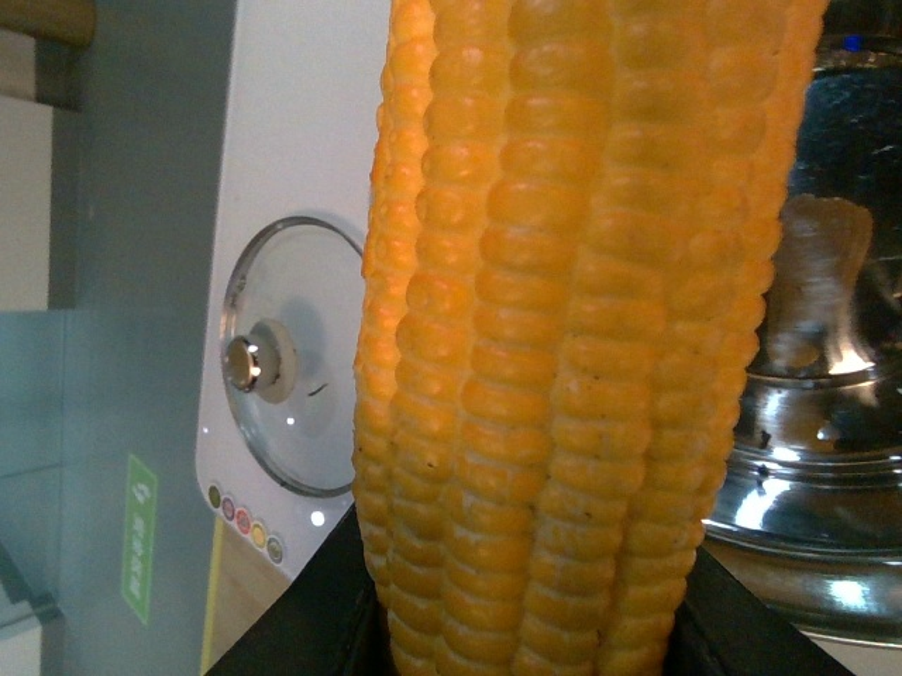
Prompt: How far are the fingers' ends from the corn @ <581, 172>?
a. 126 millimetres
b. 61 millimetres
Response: b

